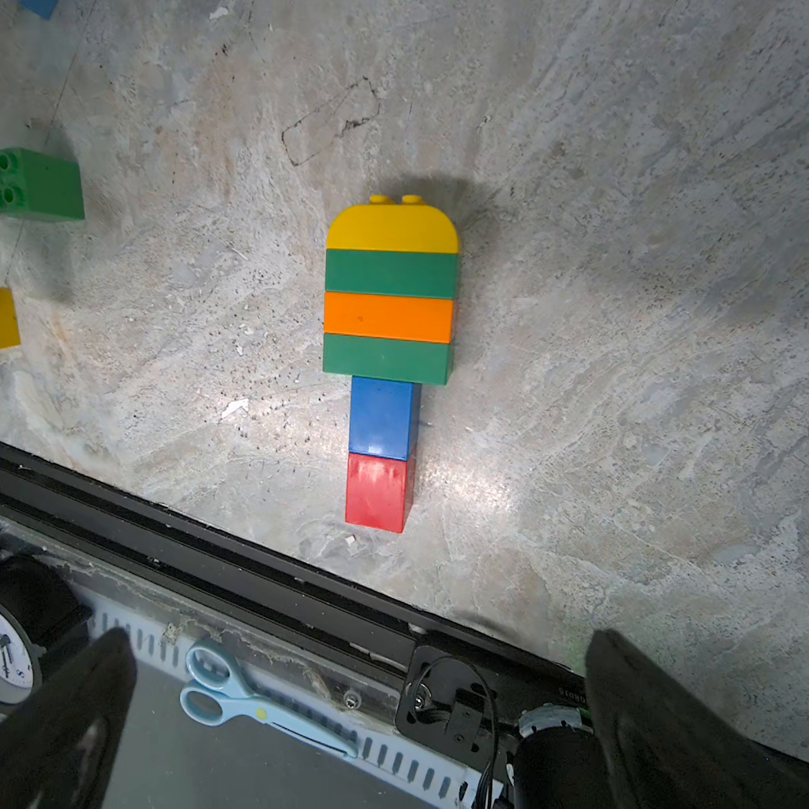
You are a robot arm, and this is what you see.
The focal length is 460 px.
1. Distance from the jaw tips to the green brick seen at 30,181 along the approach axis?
About 0.22 m, forward only.
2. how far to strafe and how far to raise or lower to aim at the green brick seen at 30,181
About 0.19 m left and 0.08 m up.
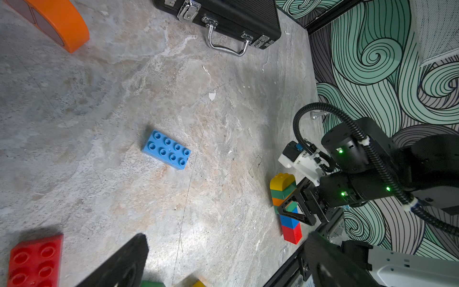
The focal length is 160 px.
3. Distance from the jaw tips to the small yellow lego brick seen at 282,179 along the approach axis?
About 0.24 m, forward only.
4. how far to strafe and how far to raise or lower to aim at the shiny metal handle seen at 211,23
About 0.03 m left and 0.15 m up.
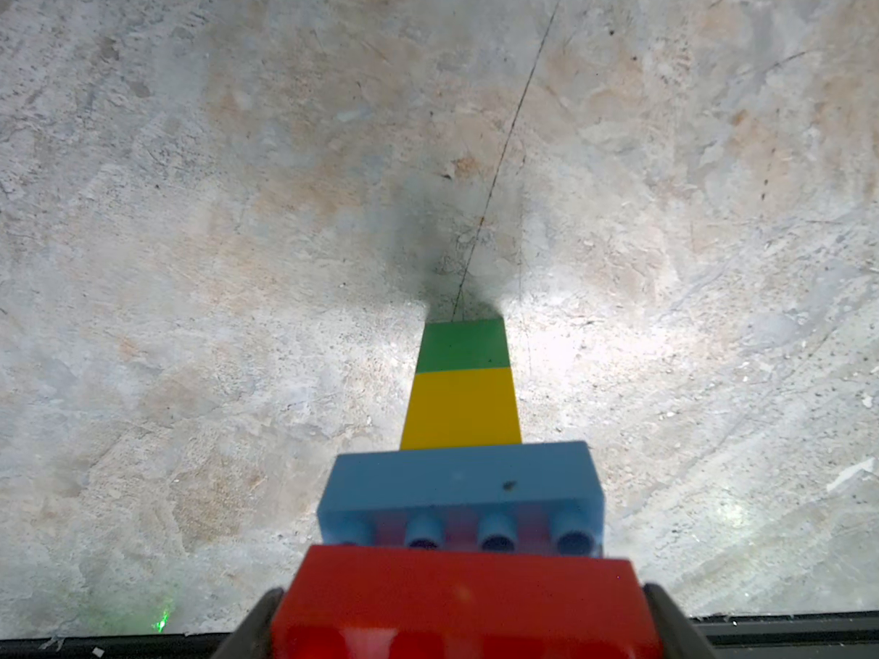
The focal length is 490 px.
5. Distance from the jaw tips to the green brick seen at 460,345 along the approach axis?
About 0.09 m, forward only.
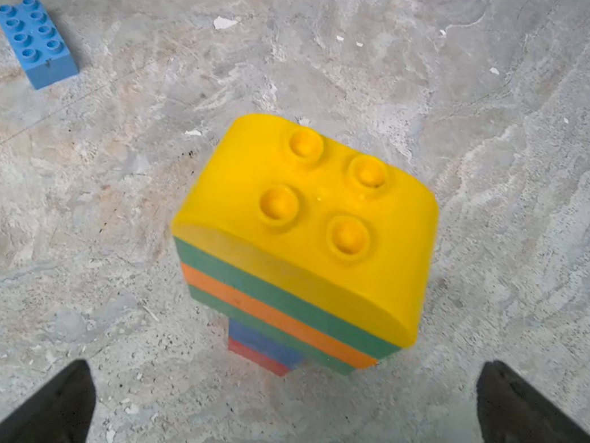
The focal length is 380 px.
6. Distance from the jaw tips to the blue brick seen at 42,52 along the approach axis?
About 0.21 m, forward only.
